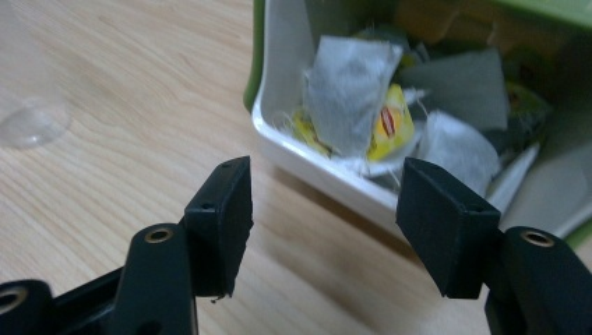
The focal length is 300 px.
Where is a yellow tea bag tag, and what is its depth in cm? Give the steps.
Pixel: (393, 127)
Edges: (378, 120), (412, 132)
Size in pixels = √((412 − 378)² + (132 − 120)²) = 36 px
Actual size ≈ 1.9 cm
Depth = focal length × actual size / size in pixels = 300 × 1.9 / 36 = 15.8 cm
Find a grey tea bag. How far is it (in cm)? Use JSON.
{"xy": [346, 117], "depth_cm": 14.9}
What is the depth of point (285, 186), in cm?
19.9
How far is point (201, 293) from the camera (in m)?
0.07
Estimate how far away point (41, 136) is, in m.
0.20
